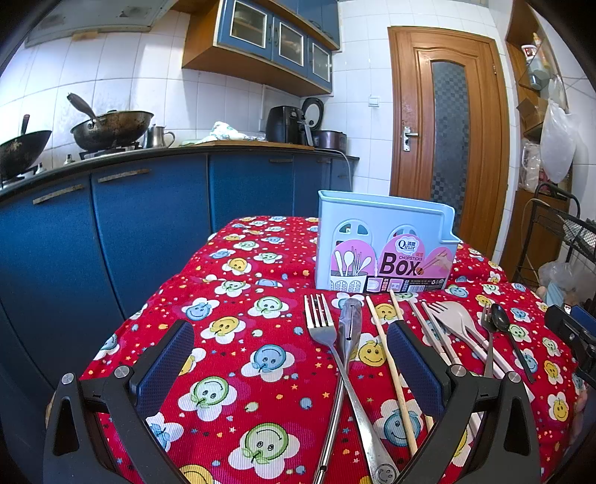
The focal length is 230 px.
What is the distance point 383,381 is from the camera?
0.14 meters

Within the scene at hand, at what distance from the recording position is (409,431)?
9.9 centimetres

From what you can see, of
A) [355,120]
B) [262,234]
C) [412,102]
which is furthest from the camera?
[355,120]

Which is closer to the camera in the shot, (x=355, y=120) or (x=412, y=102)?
(x=412, y=102)

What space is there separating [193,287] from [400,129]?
162.3 centimetres

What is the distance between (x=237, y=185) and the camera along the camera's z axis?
0.79 meters

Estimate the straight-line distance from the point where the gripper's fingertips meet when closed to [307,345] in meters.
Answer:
0.07

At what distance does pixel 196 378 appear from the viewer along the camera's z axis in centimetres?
14.5

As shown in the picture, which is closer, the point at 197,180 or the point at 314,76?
the point at 197,180

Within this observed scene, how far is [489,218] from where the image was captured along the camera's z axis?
1.12 meters

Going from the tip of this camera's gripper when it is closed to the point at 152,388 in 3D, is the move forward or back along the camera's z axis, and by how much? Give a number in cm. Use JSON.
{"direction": "back", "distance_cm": 7.0}

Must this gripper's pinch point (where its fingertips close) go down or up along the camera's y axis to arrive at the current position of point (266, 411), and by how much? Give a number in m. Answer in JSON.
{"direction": "down", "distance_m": 0.068}

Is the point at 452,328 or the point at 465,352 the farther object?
the point at 452,328

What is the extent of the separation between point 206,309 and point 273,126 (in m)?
1.31

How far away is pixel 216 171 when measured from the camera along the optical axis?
2.303 feet

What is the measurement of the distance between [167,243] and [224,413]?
2.047 ft

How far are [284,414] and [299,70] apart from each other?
161.0 cm

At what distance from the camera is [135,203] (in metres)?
0.51

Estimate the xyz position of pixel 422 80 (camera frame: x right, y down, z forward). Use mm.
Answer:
(889, -1202, 1050)

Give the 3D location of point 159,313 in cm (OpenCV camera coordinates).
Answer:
(-13.9, 6.1, 20.6)

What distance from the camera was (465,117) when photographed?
98.9 centimetres

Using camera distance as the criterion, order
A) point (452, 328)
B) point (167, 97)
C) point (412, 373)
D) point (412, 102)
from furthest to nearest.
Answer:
1. point (412, 102)
2. point (167, 97)
3. point (452, 328)
4. point (412, 373)

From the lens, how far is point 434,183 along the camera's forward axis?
1.30 metres

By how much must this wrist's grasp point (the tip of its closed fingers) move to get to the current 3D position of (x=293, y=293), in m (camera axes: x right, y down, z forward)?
(0.000, 0.009, 0.130)

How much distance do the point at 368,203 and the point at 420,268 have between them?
0.11m

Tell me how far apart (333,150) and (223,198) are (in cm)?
89.9

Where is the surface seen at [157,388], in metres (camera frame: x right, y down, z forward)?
(-0.051, 0.050, 0.064)
